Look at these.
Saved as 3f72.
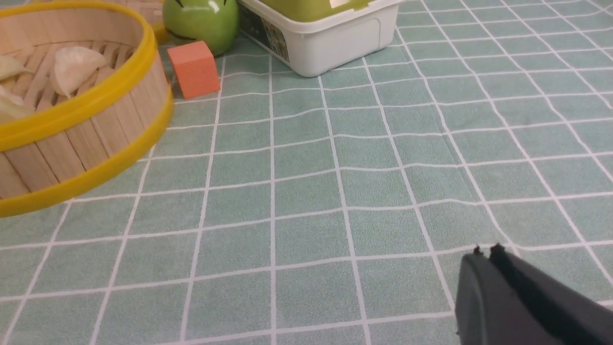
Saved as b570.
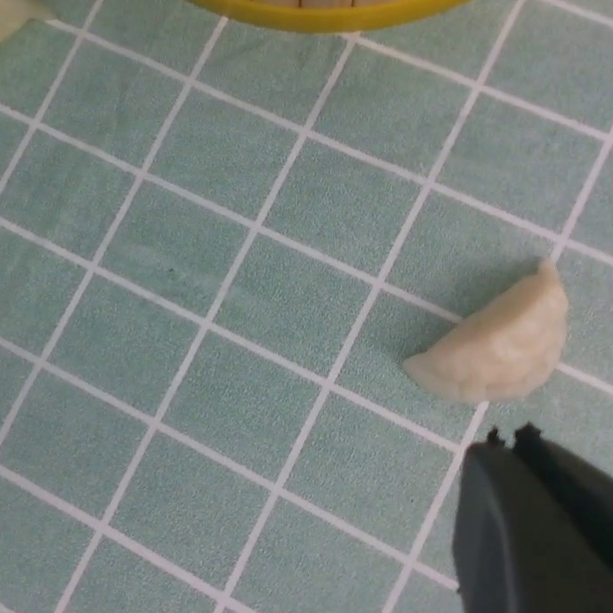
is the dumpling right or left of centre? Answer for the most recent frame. right
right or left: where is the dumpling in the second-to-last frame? left
